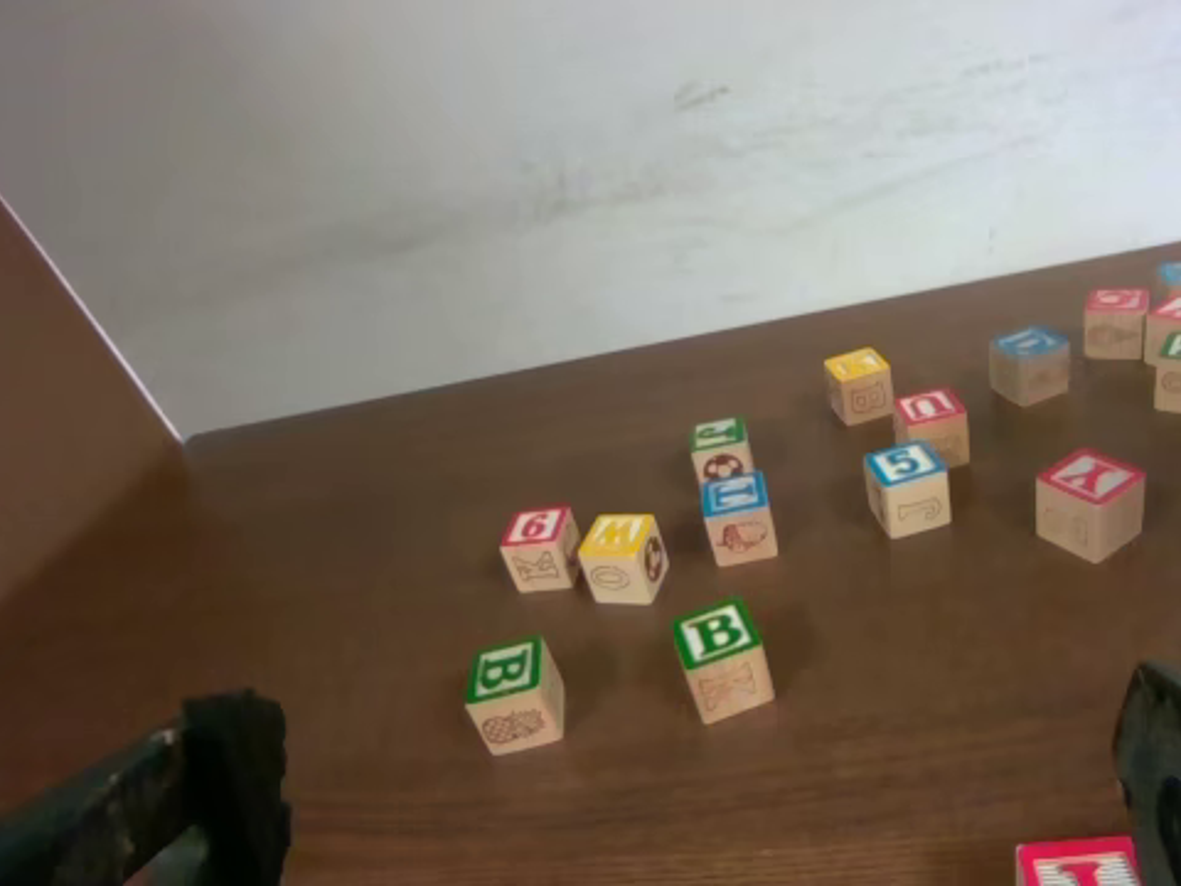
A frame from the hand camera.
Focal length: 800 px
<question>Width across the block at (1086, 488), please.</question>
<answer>Approx. 4.6 centimeters</answer>
